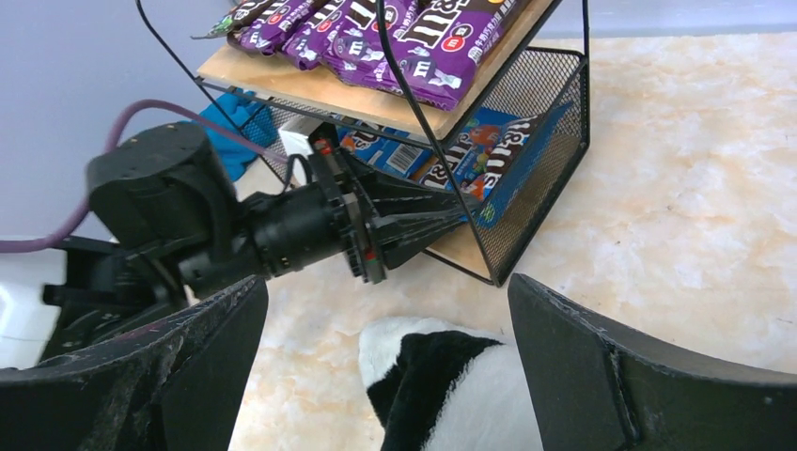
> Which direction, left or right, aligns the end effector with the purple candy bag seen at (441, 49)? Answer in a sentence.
The side of the gripper that the purple candy bag seen at (441, 49) is on is the right.
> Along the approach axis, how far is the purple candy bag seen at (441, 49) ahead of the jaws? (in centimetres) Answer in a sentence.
To be level with the purple candy bag seen at (441, 49), the gripper must still advance 12.4 cm.
